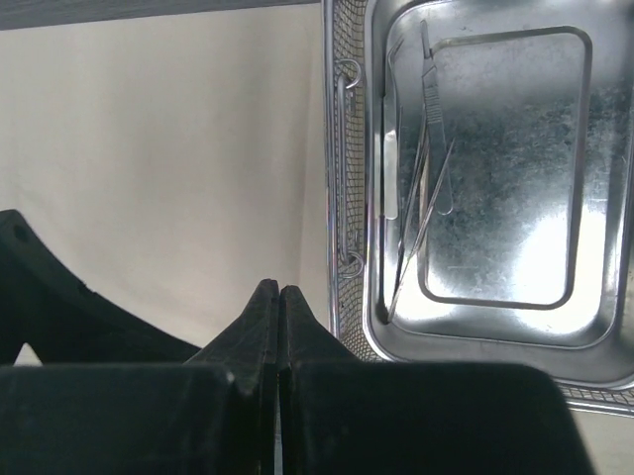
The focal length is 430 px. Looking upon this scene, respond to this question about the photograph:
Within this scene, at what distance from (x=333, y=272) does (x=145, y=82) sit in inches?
9.26

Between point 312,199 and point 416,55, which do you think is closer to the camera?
point 416,55

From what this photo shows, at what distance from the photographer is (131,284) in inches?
14.97

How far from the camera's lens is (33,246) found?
14.9 centimetres

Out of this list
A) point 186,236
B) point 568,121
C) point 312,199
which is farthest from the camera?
point 186,236

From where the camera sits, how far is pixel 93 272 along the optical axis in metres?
0.390

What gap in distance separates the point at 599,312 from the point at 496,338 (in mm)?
63

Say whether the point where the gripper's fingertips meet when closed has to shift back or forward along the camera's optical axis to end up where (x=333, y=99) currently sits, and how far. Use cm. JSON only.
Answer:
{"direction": "forward", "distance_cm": 9.8}

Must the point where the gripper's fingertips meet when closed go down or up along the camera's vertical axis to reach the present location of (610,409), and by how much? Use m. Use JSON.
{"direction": "down", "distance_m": 0.070}

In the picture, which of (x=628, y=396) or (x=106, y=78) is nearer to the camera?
(x=628, y=396)

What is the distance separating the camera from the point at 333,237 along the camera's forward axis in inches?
9.98

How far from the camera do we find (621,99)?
262 millimetres

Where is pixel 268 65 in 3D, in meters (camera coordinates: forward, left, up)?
(0.321, 0.037, 0.129)

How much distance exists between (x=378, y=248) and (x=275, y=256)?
0.084 meters

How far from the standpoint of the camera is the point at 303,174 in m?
0.325

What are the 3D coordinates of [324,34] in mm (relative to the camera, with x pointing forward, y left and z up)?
(240, -4, 113)

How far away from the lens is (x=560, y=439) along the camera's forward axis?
3.2 cm

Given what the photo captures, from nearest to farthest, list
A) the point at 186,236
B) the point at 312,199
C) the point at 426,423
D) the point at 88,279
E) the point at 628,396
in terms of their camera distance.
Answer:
the point at 426,423
the point at 628,396
the point at 312,199
the point at 186,236
the point at 88,279

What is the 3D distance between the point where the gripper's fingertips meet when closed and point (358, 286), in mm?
126

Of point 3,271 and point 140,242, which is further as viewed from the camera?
point 140,242

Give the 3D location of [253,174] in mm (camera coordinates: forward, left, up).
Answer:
(335, 51, 49)

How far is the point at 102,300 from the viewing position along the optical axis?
16.5 centimetres

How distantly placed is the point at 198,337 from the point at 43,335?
221 millimetres

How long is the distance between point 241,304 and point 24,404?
1.074ft

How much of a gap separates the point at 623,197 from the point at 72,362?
30.7cm

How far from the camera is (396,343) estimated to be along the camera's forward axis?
29.4 centimetres

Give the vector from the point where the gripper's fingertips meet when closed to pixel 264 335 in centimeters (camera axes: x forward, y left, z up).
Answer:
(-5.4, -0.1, -0.2)
